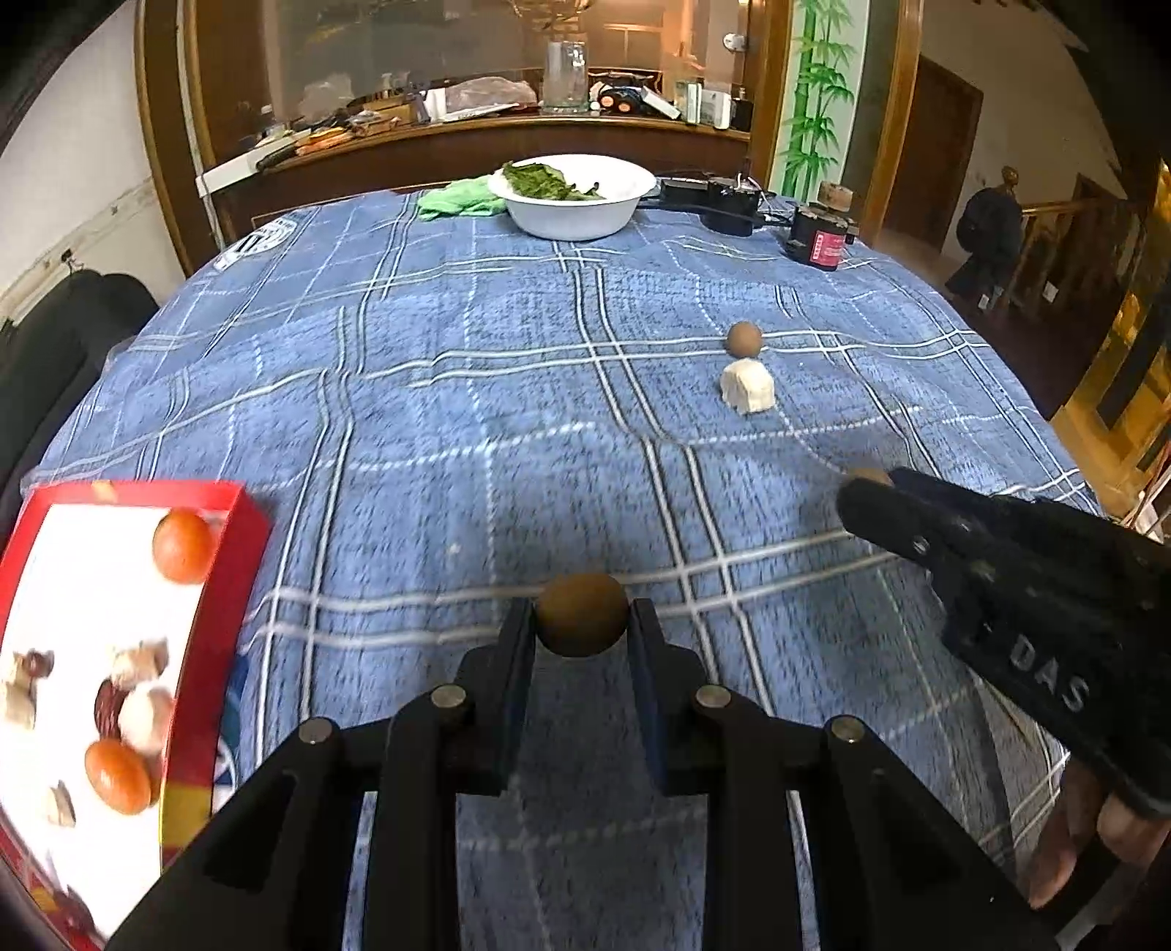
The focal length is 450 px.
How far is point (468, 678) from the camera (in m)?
0.086
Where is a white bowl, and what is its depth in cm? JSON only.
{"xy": [579, 213], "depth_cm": 30.7}
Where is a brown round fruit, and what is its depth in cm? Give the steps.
Position in the image: (582, 613)
Endpoints: (536, 619), (629, 611)
Size in the image = sqrt((629 - 536)**2 + (619 - 611)**2) = 93 px
Physical size ~ 2.4 cm
Distance = focal length * physical size / size in the image = 450 * 2.4 / 93 = 11.6 cm
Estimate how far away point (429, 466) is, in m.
0.185
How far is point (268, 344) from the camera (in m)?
0.234
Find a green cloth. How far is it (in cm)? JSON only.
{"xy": [458, 198], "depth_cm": 39.6}
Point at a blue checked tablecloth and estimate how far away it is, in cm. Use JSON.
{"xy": [454, 410], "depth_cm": 19.3}
